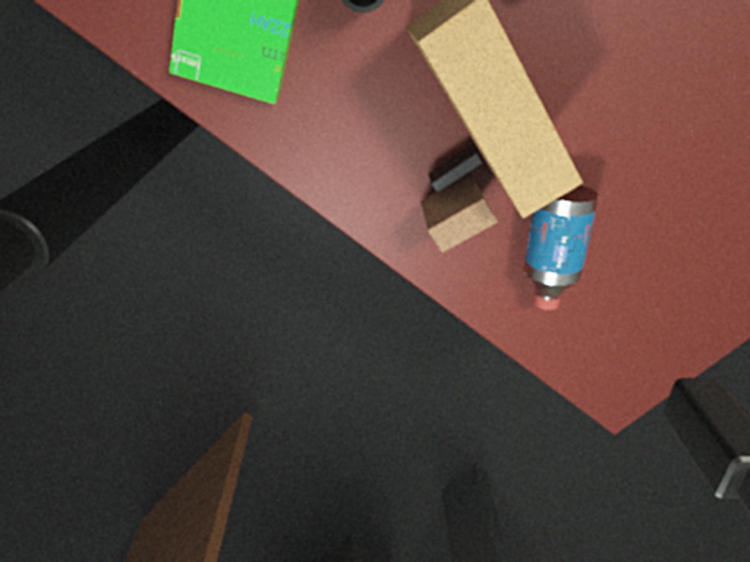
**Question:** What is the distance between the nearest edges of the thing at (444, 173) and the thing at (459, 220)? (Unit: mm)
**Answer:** 11 millimeters

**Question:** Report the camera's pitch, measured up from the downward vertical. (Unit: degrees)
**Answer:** 29°

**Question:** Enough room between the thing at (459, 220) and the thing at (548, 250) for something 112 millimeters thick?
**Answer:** no

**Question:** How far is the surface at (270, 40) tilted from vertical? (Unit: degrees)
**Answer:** 90°

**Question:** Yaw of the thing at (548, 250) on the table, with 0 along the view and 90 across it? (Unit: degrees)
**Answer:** 3°

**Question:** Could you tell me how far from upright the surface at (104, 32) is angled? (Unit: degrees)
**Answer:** 90°

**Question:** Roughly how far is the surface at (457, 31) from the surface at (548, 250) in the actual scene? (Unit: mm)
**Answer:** 273 millimeters

